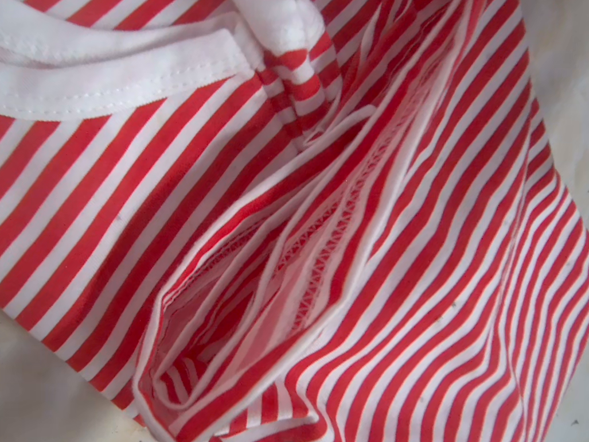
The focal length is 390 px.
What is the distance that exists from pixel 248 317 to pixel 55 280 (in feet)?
0.18

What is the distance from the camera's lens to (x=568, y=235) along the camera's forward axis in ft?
0.72

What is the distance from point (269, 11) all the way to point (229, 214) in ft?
0.18

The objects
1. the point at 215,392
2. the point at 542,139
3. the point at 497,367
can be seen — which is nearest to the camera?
the point at 215,392

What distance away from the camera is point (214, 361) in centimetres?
10.0

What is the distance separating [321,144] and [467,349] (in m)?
0.10

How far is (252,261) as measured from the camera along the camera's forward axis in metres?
0.12

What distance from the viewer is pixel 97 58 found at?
10.5 cm

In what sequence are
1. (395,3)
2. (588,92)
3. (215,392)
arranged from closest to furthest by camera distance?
(215,392) < (395,3) < (588,92)

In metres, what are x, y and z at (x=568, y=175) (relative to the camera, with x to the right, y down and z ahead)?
(0.137, -0.020, 0.240)

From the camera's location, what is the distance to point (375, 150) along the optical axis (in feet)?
0.40

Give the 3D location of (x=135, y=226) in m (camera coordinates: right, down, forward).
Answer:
(-0.049, 0.001, 0.110)

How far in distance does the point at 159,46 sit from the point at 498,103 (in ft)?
0.45

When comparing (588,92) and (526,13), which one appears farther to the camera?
(588,92)

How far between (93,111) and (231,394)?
8.2 centimetres

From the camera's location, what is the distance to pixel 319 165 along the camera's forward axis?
130 millimetres

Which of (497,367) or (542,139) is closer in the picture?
(497,367)

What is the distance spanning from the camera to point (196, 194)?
0.12m

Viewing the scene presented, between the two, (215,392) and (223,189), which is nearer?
(215,392)

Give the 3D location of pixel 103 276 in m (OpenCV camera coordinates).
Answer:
(-0.057, 0.015, 0.105)

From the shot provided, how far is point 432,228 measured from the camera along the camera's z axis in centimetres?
16.3

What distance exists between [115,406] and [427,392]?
12.0 centimetres

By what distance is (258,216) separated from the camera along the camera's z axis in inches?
4.81
